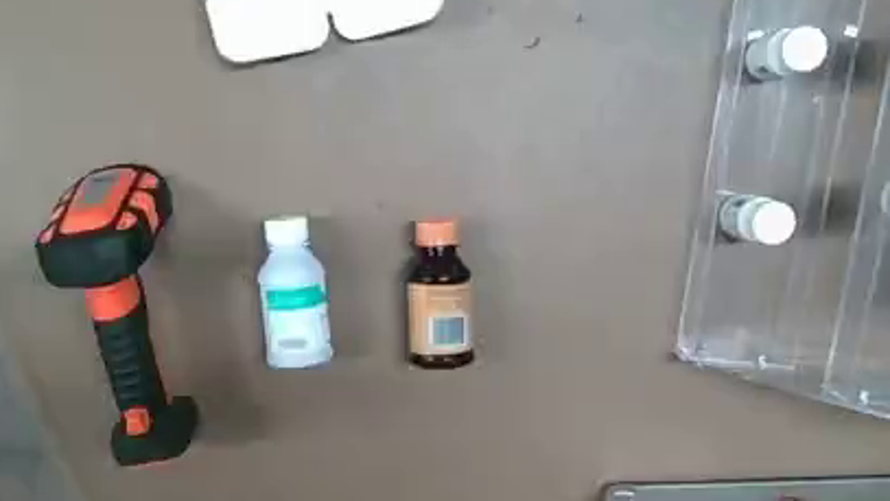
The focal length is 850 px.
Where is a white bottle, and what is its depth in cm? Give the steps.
Pixel: (291, 276)
Opposite edges: (285, 217), (301, 365)
Apparent size = √((301 − 285)² + (365 − 217)²) = 149 px
Real size ≈ 9.8 cm
Depth = focal length × real size ÷ apparent size = 850 × 9.8 ÷ 149 = 55.9 cm
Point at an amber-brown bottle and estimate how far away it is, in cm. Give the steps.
Pixel: (436, 283)
Opposite edges: (437, 222), (441, 368)
Apparent size = √((441 − 437)² + (368 − 222)²) = 146 px
Real size ≈ 9.7 cm
Depth = focal length × real size ÷ apparent size = 850 × 9.7 ÷ 146 = 56.5 cm
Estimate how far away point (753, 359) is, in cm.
60.6
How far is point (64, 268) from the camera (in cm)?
46.8
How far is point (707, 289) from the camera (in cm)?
59.6
